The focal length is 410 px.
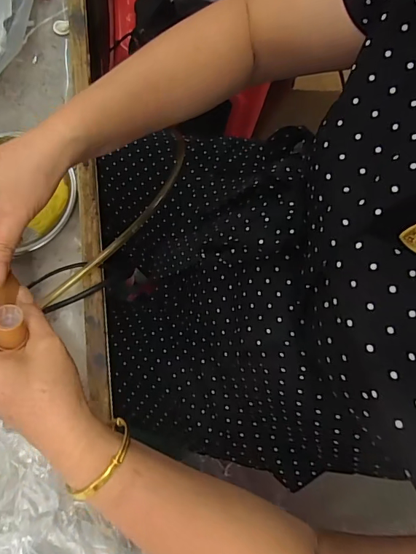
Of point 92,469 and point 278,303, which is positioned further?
point 278,303

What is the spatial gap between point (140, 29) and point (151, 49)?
36.4cm

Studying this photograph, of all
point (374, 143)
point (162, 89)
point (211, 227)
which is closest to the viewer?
point (374, 143)

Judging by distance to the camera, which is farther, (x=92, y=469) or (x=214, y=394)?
(x=214, y=394)

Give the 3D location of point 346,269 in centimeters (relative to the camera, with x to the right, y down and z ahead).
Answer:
(6.6, -0.6, 22.3)

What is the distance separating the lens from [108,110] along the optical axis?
11.47 inches

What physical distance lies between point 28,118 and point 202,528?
1.332ft

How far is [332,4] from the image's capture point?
27.4cm

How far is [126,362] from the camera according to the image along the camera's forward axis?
47.8 cm

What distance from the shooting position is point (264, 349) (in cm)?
34.5

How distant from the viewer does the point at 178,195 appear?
517 millimetres

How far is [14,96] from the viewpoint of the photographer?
1.338 ft

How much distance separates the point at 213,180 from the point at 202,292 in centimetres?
14.9

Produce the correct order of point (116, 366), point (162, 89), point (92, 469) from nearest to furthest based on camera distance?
point (92, 469), point (162, 89), point (116, 366)

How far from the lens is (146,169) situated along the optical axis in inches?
20.09

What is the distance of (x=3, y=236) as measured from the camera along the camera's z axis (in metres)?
0.266

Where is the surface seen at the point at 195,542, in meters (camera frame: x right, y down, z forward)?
(-0.013, 0.168, 0.285)

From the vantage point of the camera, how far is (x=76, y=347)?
39.0 cm

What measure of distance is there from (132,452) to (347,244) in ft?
0.646

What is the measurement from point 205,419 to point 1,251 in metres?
0.293

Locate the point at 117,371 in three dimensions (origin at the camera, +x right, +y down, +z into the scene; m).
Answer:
(-0.112, 0.110, 0.485)

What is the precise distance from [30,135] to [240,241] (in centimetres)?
18.7

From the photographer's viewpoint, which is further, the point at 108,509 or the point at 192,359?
the point at 192,359
